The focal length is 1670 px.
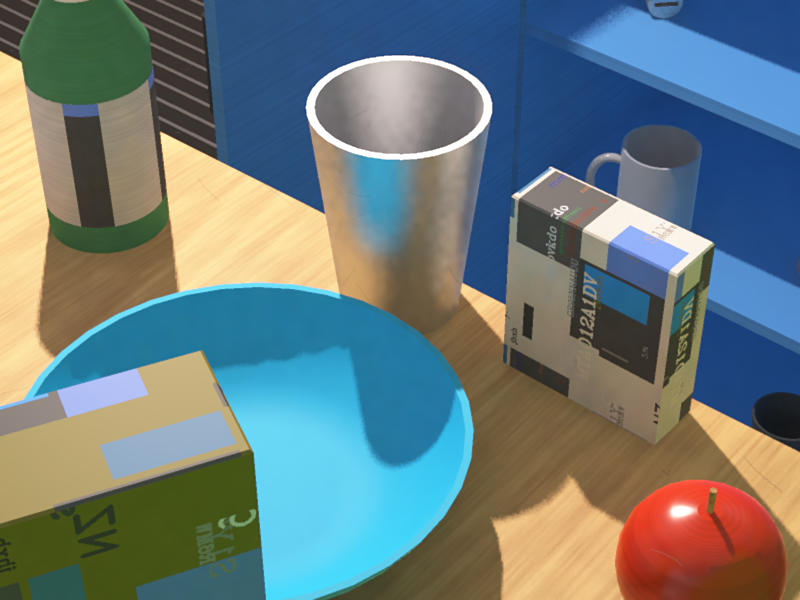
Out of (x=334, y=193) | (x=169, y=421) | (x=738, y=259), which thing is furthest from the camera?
(x=738, y=259)

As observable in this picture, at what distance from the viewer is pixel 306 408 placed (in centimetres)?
68.2

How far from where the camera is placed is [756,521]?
1.877ft

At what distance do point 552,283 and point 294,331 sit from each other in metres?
0.110

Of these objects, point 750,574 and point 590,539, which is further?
point 590,539

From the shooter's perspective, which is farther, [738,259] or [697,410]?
[738,259]

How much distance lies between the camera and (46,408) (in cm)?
42.0

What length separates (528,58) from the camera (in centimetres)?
181.0

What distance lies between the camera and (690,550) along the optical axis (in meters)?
0.563

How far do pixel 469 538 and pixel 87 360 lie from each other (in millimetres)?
168

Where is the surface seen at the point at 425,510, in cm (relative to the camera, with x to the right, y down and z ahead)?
(0.9, 7.8, 61.6)

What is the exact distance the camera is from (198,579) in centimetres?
42.9

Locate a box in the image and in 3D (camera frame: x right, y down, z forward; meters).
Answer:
(605,303), at (0.080, 0.001, 0.648)

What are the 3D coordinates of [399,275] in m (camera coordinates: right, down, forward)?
(0.000, -0.010, 0.695)

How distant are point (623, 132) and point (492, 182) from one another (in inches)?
9.66

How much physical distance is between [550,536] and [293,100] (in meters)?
0.957

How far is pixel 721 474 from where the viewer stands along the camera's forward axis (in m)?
0.660

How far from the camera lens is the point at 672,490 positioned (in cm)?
58.4
